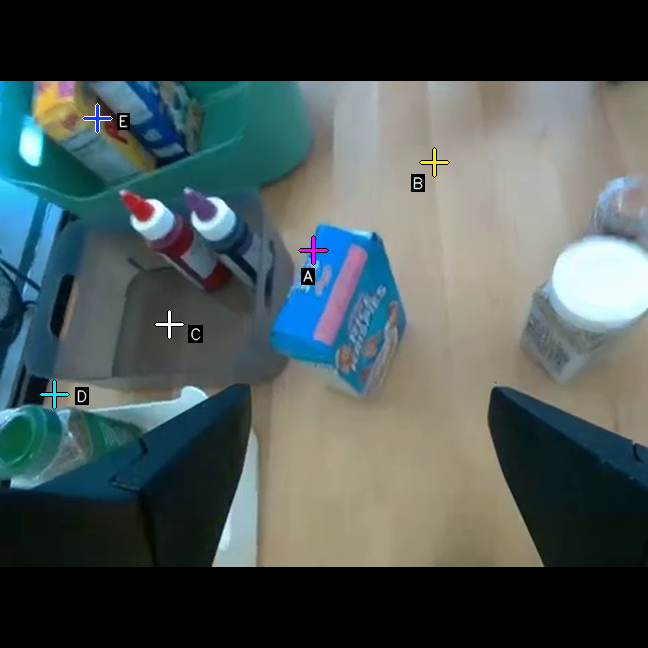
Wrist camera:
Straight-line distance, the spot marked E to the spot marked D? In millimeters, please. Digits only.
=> 262
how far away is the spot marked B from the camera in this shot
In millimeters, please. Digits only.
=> 387
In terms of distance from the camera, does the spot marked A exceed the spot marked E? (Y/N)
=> N
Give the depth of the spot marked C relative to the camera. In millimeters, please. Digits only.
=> 407
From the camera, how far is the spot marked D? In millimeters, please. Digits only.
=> 421
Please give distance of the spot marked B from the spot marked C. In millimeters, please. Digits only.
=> 282
